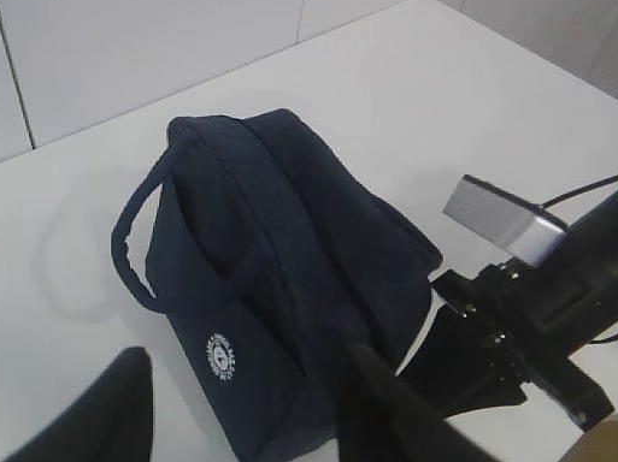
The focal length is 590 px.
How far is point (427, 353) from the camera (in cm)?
38.9
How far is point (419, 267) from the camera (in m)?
0.354
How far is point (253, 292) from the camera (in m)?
0.363
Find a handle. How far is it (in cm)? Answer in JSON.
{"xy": [260, 254], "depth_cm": 34.3}
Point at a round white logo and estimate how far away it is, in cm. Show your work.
Location: (219, 353)
Edge pixels: (215, 333), (227, 380)
Apparent size = √((227 - 215)² + (380 - 333)²) = 49 px
True size ≈ 3.4 cm
Depth = focal length · true size / apparent size = 590 · 3.4 / 49 = 40.9 cm
